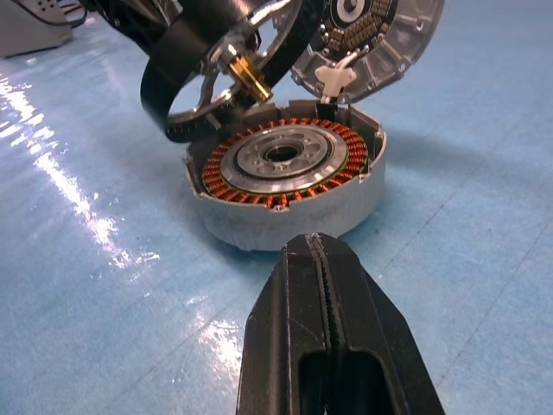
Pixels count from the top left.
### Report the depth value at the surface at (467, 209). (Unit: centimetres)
That's 15.8 cm.

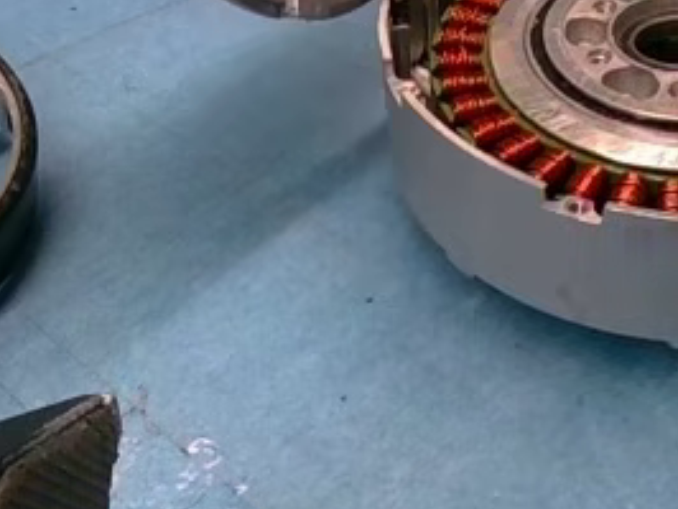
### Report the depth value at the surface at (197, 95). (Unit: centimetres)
That's 19.9 cm.

